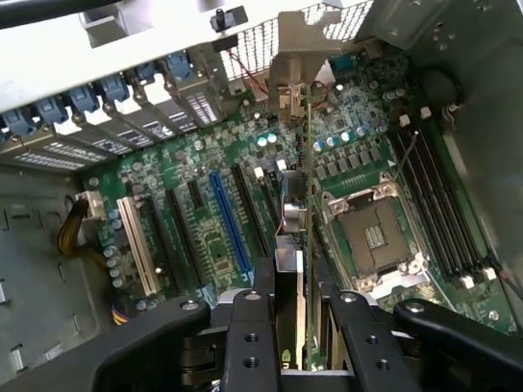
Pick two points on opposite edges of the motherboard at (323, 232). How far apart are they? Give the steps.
Real size: about 31.4 cm
Opposite edges: (123, 309), (459, 181)
Apparent size = sqrt((459 - 123)^2 + (309 - 181)^2) = 360 px
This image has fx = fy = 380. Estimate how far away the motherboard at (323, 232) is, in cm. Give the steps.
Depth = focal length * real size / apparent size = 380 * 31.4 / 360 = 33.1 cm
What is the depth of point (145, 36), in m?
0.197
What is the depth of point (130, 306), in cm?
32.0
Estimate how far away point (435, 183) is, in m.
0.336
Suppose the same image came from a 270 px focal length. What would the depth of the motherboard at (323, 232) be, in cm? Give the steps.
Depth = focal length * real size / apparent size = 270 * 31.4 / 360 = 23.6 cm
